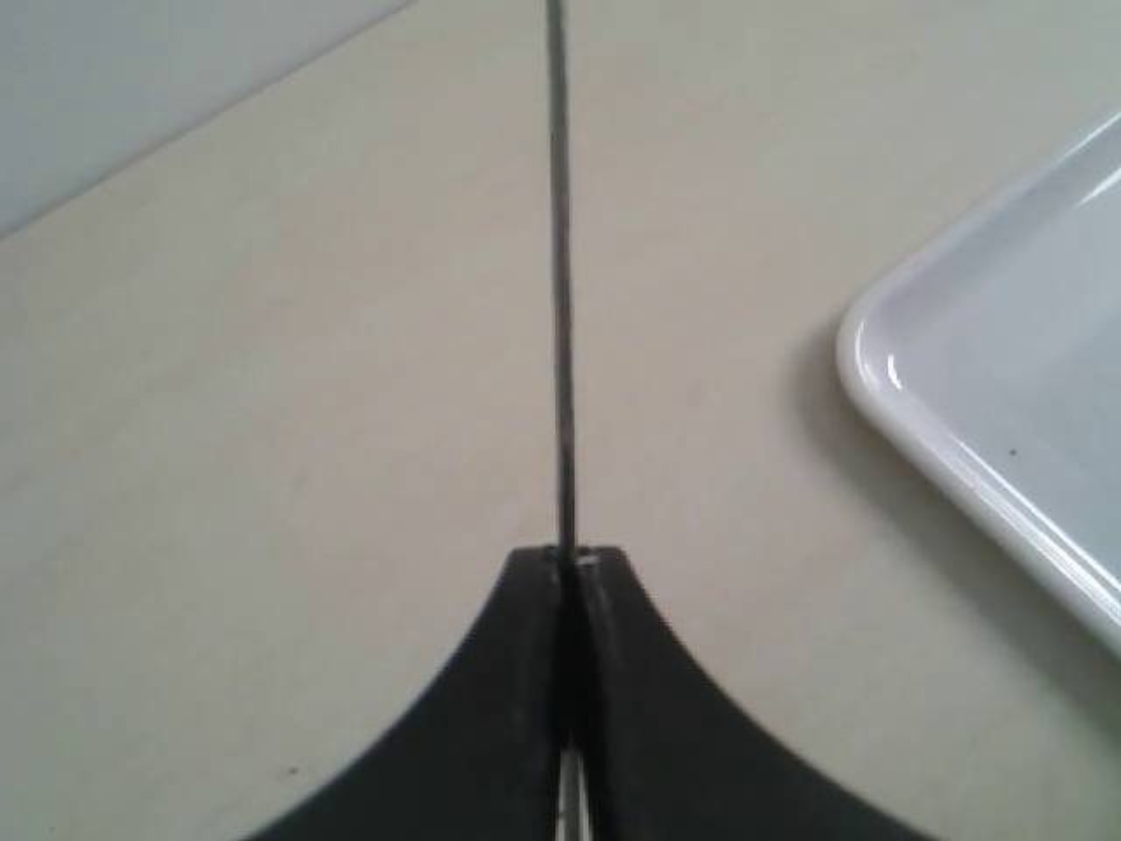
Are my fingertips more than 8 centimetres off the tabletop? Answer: yep
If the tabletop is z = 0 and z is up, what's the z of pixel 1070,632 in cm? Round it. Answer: Relative to the tabletop, the height of pixel 1070,632 is 0 centimetres.
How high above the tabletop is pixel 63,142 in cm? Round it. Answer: Measured up from the tabletop, pixel 63,142 is at 2 centimetres.
